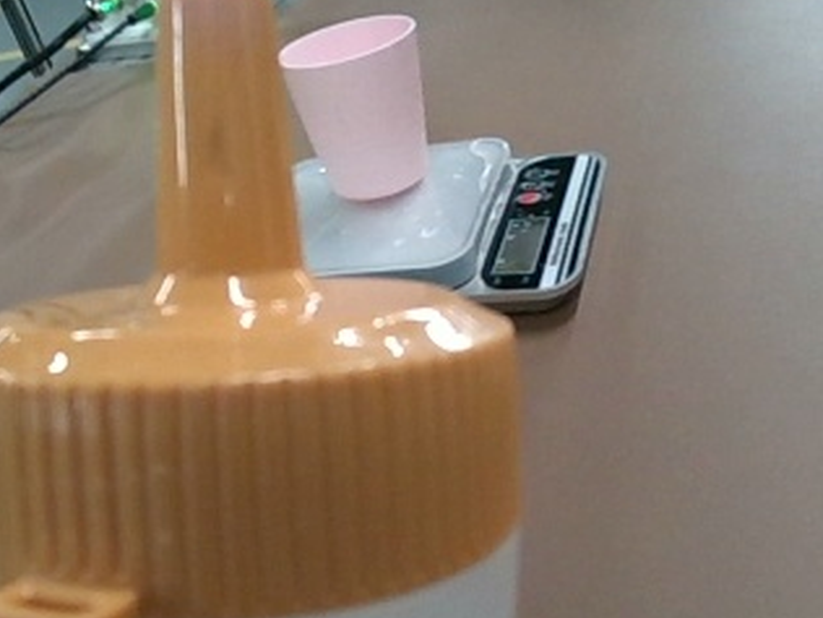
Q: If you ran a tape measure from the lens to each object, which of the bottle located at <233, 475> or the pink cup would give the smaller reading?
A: The bottle.
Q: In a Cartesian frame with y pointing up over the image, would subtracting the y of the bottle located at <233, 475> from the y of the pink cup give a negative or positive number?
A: Positive.
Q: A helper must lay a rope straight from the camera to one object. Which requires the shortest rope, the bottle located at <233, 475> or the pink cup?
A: The bottle.
